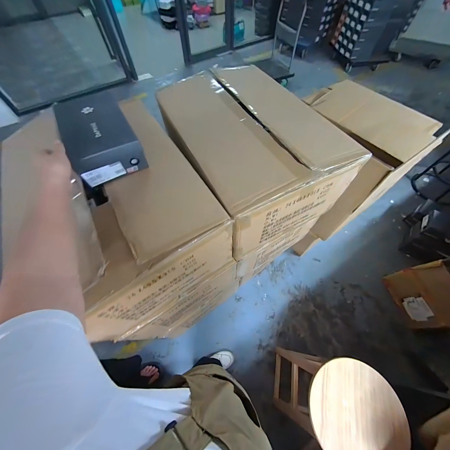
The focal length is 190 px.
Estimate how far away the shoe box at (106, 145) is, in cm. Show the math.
Edges: (82, 97), (113, 180)
True size: about 26.8 cm
Size in the image = sqrt((113 - 82)^2 + (180 - 97)^2) = 89 px
Depth = focal length * true size / size in the image = 190 * 26.8 / 89 = 57.2 cm
